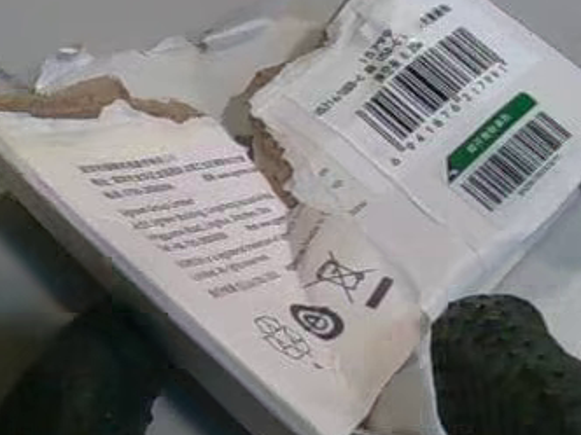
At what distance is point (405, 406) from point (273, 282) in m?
0.025

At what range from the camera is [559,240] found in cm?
14.9

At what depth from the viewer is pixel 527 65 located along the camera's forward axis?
14.9cm

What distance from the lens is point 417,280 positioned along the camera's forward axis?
0.118 metres

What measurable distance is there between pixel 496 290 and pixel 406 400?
4.4cm

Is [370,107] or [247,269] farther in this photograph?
[370,107]

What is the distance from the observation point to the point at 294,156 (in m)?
0.129

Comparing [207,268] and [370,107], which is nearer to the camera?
[207,268]

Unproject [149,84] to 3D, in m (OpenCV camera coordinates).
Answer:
(-0.029, -0.027, 0.147)

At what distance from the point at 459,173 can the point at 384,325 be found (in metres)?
0.037

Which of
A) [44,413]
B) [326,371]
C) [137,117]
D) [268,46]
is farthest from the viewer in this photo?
[268,46]

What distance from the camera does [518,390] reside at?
0.079 metres

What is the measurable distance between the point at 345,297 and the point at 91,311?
38 mm

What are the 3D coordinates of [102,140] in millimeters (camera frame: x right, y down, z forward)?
(-29, -12, 108)

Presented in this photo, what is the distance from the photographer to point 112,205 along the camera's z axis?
0.316ft

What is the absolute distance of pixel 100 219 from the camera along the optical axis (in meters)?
0.092

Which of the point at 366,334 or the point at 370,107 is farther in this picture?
the point at 370,107

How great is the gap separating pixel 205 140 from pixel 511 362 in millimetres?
66

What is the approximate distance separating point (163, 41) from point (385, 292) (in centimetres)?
8.2

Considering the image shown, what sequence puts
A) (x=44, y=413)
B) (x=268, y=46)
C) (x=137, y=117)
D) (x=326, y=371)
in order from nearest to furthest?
(x=44, y=413) < (x=326, y=371) < (x=137, y=117) < (x=268, y=46)

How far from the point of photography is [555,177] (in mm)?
133

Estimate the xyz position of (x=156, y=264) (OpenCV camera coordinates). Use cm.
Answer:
(-1.7, 0.6, 9.1)

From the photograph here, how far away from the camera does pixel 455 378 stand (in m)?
0.092
